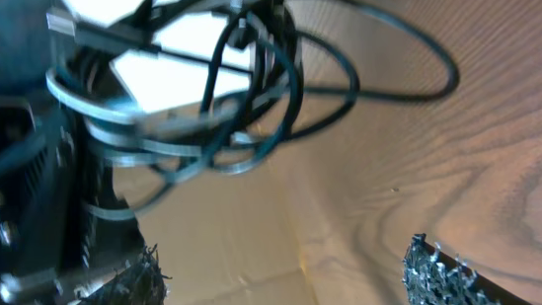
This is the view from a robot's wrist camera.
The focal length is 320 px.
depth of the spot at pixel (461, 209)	0.232 m
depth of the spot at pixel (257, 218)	0.979 m
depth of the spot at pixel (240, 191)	1.000 m
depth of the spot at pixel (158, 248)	0.931 m
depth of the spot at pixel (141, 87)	0.933 m
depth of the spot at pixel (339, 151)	0.436 m
